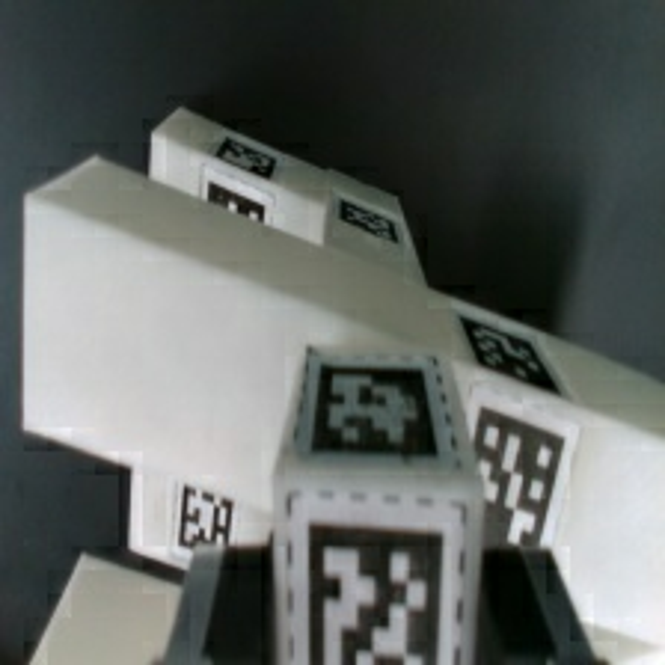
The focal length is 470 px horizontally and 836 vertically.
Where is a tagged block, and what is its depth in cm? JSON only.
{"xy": [378, 494], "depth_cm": 6.6}
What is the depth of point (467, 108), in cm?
18.9
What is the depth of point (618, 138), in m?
0.19
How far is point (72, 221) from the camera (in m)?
0.10
